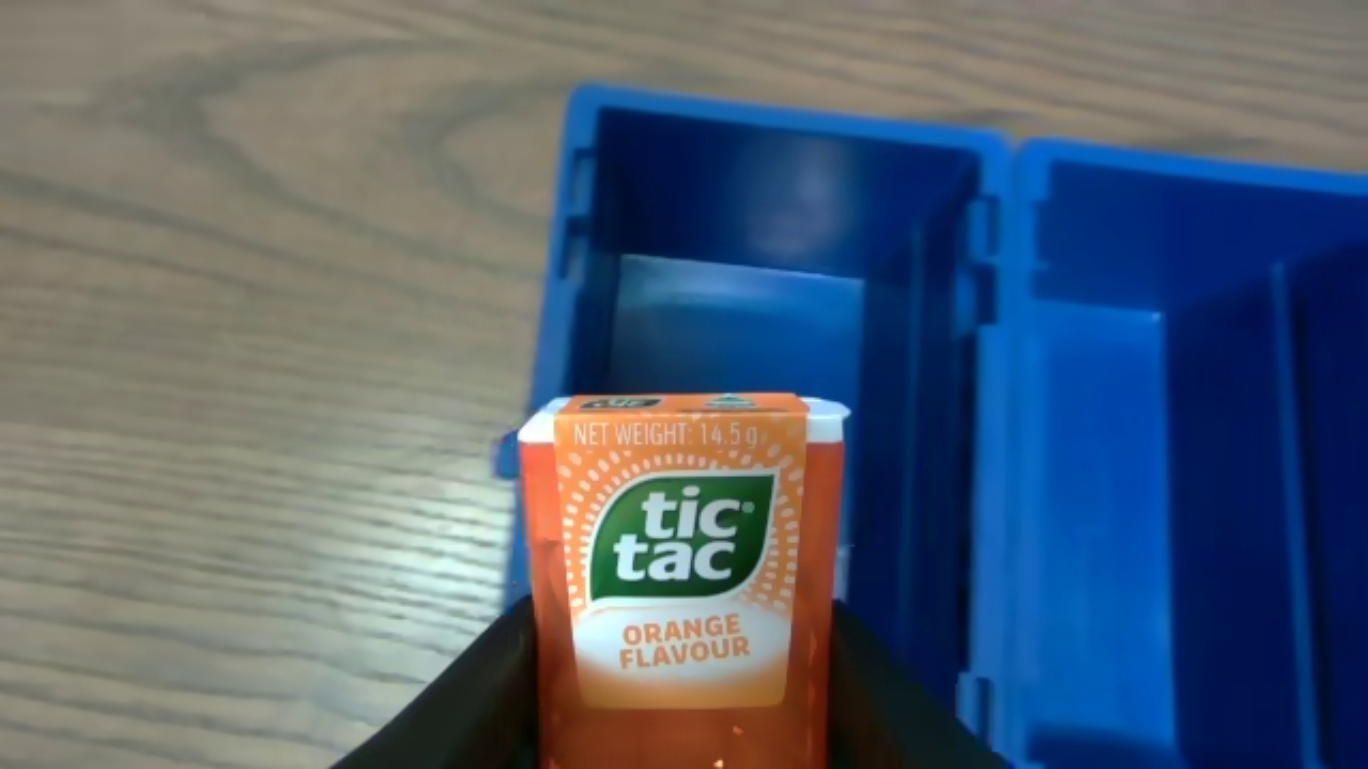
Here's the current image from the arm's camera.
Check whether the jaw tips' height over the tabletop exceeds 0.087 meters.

yes

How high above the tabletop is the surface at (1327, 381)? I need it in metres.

0.060 meters

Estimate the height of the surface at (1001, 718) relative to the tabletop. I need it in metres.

0.083 meters

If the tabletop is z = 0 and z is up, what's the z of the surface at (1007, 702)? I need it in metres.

0.083 meters

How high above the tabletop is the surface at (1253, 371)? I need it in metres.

0.038 meters

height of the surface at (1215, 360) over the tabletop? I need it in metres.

0.025 meters

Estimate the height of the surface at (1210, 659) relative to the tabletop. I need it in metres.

0.020 meters

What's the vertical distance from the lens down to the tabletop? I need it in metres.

0.215 meters

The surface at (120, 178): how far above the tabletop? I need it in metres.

0.000 meters

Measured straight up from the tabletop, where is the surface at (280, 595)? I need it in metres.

0.000 meters

